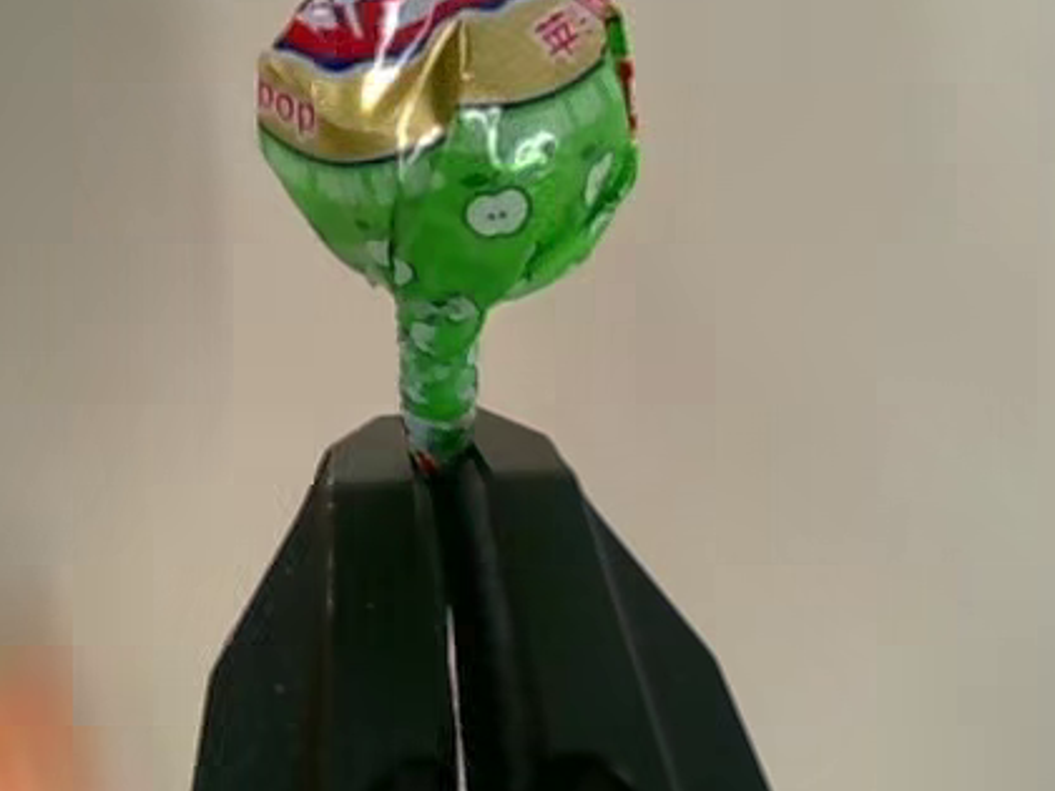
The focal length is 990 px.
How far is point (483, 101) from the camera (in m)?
0.071
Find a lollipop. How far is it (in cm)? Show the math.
Location: (448, 111)
Opposite edges: (326, 243), (629, 91)
Span in the image = sqrt((629 - 326)^2 + (243 - 91)^2) = 339 px
Actual span: about 2.6 cm
Distance from the camera = focal length * actual span / span in the image = 990 * 2.6 / 339 = 7.6 cm
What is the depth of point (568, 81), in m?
0.073
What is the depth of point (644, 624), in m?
0.067
